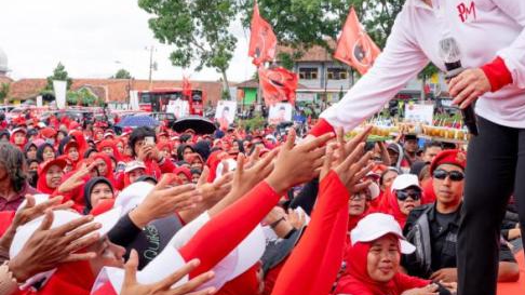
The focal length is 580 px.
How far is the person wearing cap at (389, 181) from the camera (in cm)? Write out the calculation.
Endpoints: (394, 166), (381, 192)
Real span ≈ 28.9 cm
Span in pixels = √((394 − 381)² + (192 − 166)²) = 29 px
Depth = focal length × real span / span in pixels = 580 × 28.9 / 29 = 578.0 cm
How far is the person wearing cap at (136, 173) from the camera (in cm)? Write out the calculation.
Endpoints: (123, 181), (145, 165)
Real span ≈ 28.8 cm
Span in pixels = √((145 − 123)² + (181 − 165)²) = 27 px
Depth = focal length × real span / span in pixels = 580 × 28.8 / 27 = 618.7 cm
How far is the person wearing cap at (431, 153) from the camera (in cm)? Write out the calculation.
Endpoints: (439, 141), (422, 160)
Real span ≈ 31.8 cm
Span in pixels = √((439 − 422)² + (160 − 141)²) = 25 px
Depth = focal length × real span / span in pixels = 580 × 31.8 / 25 = 737.8 cm
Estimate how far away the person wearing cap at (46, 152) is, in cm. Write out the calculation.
Endpoints: (44, 142), (44, 162)
Real span ≈ 26.7 cm
Span in pixels = 162 − 142 = 20 px
Depth = focal length × real span / span in pixels = 580 × 26.7 / 20 = 774.3 cm
